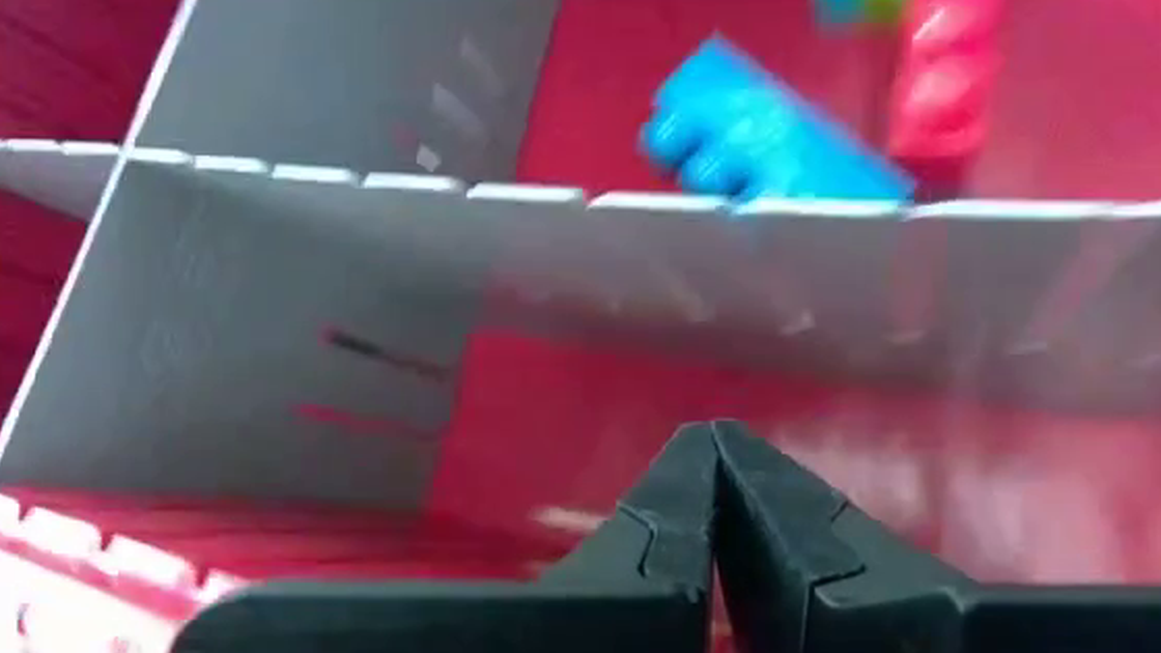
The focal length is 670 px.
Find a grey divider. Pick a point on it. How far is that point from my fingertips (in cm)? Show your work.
Where the fingertips would meet: pixel (716, 453), depth ≈ 11.0 cm
Grey divider: pixel (200, 394), depth ≈ 22.9 cm
Forward = object depth - fingertip depth = 22.9 - 11.0 = 11.9 cm
Right of the fingertips ≈ -16.6 cm
Down from the fingertips ≈ 0.1 cm
Distance = sqrt(forward^2 + right^2 + down^2) = sqrt(11.9^2 + (-16.6)^2 + 0.1^2) = 20.4 cm
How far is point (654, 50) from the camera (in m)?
0.373
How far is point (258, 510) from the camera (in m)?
0.230
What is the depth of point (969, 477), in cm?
26.8
